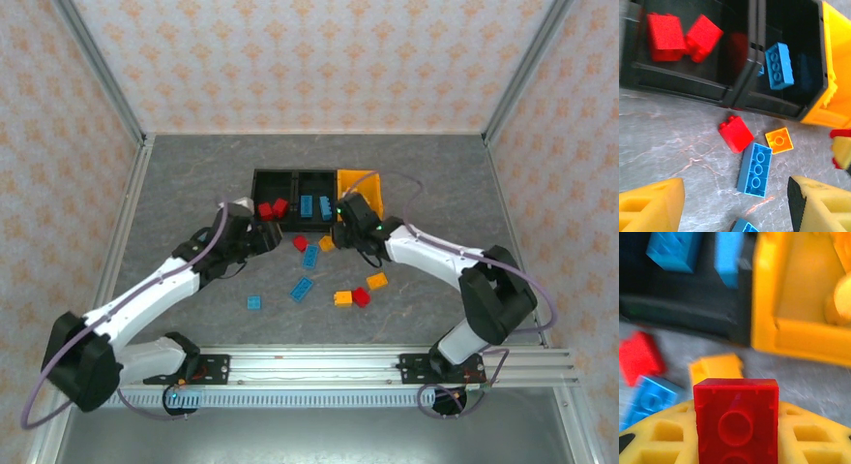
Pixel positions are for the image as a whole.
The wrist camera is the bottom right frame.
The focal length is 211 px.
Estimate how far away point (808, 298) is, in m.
0.173
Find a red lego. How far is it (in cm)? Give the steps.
Location: (735, 421)
Edges: (695, 420), (778, 420)
Apparent span = 778 - 695 = 83 px
True span ≈ 2.8 cm
Depth = focal length × true span / apparent span = 211 × 2.8 / 83 = 7.1 cm
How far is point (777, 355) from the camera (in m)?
0.174
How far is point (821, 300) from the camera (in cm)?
17.1
